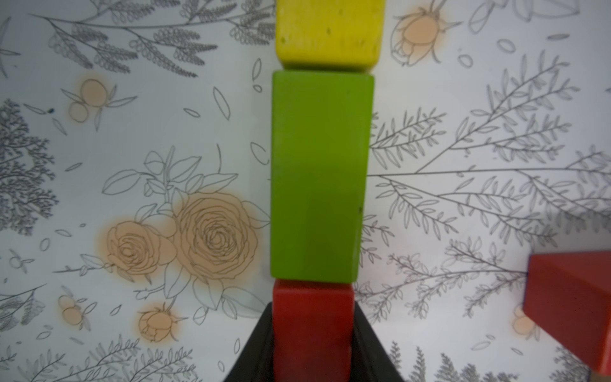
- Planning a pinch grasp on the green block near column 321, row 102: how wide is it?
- 2.9 cm
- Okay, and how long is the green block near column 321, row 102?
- 6.1 cm
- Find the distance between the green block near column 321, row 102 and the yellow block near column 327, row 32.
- 1.7 cm
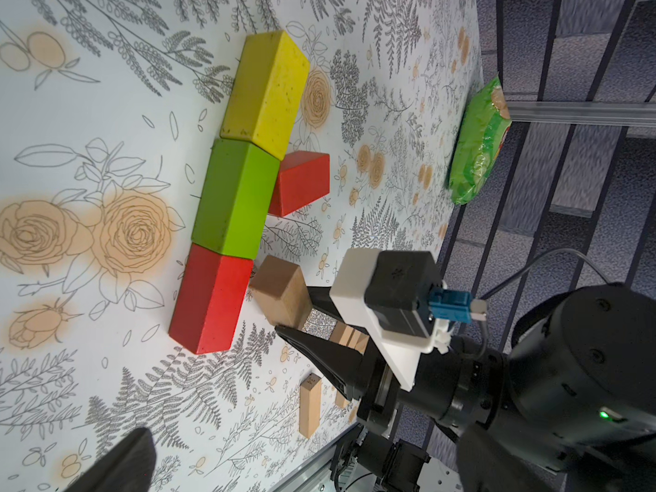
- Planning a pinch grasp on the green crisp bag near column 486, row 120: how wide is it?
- 8.0 cm
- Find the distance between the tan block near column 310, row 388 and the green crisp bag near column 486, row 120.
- 55.2 cm
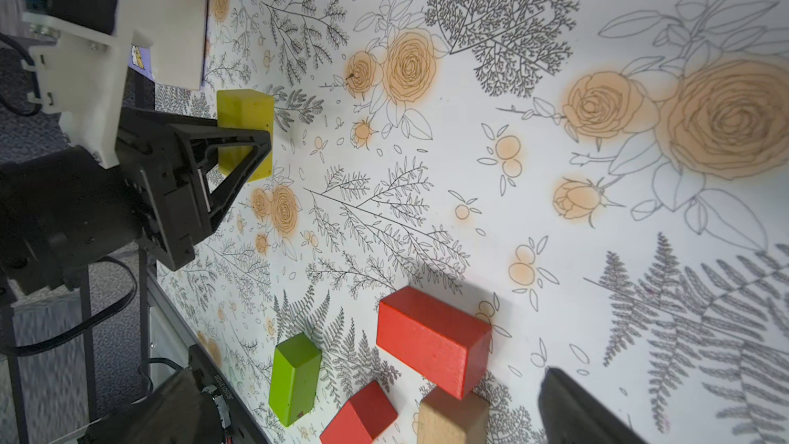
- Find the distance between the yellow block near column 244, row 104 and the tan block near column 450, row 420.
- 22.1 cm
